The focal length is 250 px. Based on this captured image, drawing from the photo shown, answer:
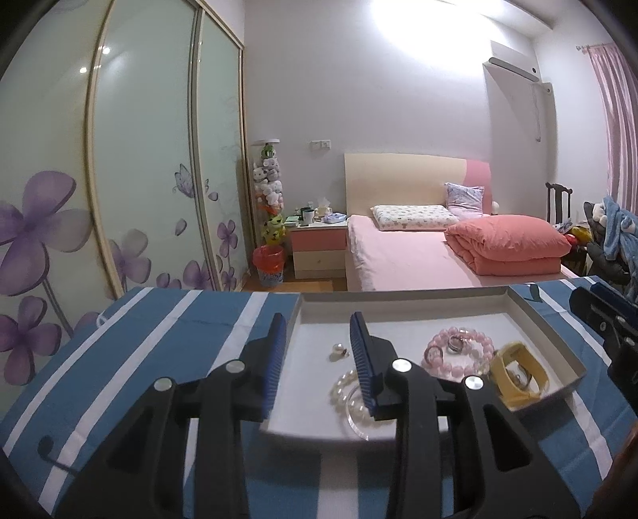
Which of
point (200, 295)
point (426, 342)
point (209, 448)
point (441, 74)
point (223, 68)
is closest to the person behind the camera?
point (209, 448)

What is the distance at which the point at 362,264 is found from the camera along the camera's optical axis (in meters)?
1.265

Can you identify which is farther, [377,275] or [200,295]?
[377,275]

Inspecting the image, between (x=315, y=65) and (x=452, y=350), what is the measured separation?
2.371 metres

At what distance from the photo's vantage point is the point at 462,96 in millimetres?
1669

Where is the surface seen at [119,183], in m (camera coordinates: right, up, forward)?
(-0.780, 0.304, 0.688)

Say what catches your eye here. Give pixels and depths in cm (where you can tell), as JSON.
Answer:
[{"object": "small pearl earring", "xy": [339, 351], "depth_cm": 26.4}, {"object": "bedside cabinet", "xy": [317, 248], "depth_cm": 194.9}, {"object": "dark chair", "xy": [558, 200]}, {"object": "red bin", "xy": [269, 266], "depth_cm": 191.1}, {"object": "pearl bracelet", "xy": [343, 389]}, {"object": "ring", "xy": [455, 345]}]

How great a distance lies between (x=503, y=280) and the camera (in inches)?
38.26

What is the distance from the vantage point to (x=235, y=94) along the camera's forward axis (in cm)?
167.9

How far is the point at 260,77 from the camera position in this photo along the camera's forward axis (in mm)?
1758

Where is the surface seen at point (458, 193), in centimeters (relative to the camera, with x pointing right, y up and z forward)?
(123.3, 58.9, 185.7)

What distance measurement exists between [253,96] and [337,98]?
2.552 feet

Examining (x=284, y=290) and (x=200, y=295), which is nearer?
(x=200, y=295)

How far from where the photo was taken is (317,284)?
197.0 centimetres

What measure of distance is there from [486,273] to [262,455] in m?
1.243

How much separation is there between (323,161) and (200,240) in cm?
125.1

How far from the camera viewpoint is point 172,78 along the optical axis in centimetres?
86.7

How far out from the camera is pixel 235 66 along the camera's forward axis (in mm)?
1590
